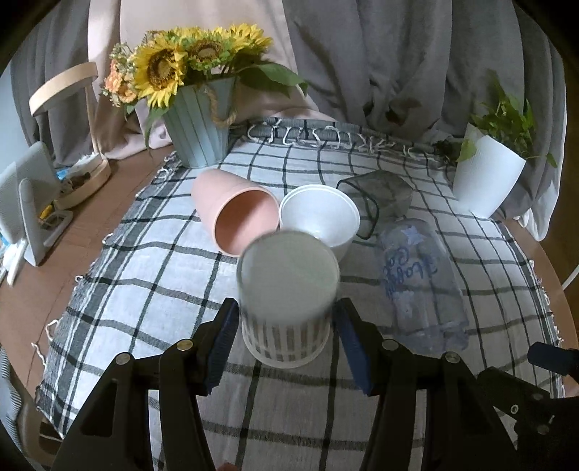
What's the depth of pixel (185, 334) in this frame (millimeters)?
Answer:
Its depth is about 166 mm.
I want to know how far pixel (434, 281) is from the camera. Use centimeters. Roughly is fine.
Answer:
I'd say 13 cm.
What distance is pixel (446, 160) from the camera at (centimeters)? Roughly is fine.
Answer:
The depth is 39 cm.
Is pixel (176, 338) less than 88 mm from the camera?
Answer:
no
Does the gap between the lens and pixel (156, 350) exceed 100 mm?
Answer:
yes
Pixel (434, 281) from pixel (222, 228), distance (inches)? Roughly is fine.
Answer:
Roughly 8 in.
